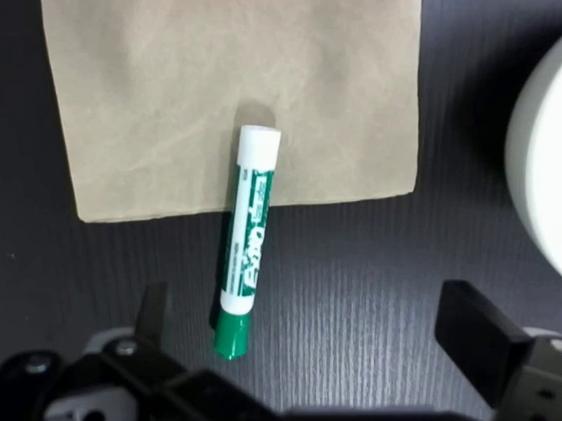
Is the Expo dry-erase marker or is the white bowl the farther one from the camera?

Out of the Expo dry-erase marker and the white bowl, the one further from the camera is the Expo dry-erase marker.

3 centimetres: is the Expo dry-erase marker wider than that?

No

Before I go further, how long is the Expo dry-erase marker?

Measured end to end, the Expo dry-erase marker is approximately 11.8 centimetres.

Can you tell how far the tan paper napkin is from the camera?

From the lens, the tan paper napkin is about 22.8 centimetres away.

